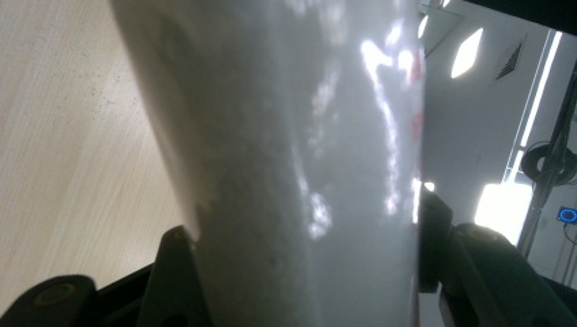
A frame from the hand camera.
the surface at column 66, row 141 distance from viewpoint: 204 millimetres.
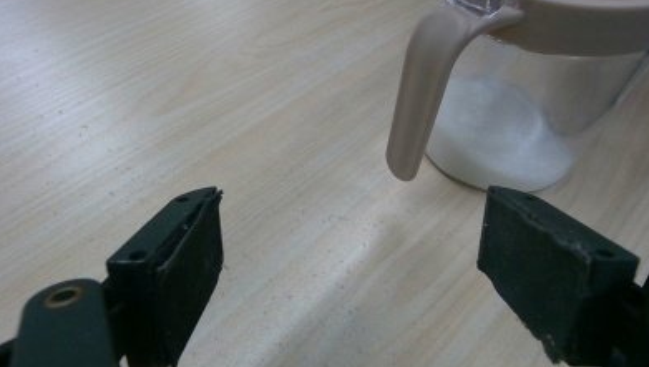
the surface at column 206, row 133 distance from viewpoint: 206 millimetres.
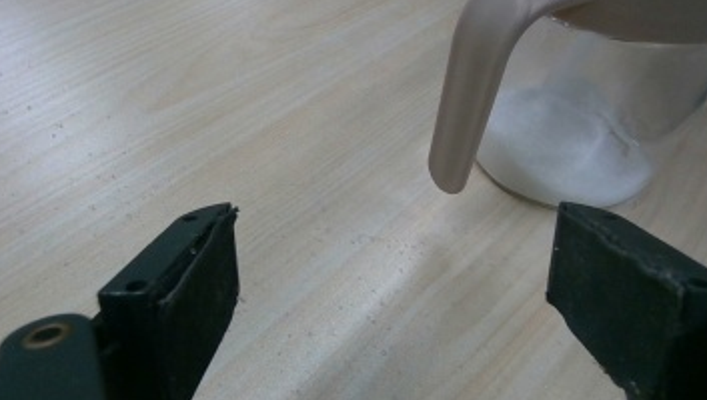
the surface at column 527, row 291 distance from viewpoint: 152 millimetres.
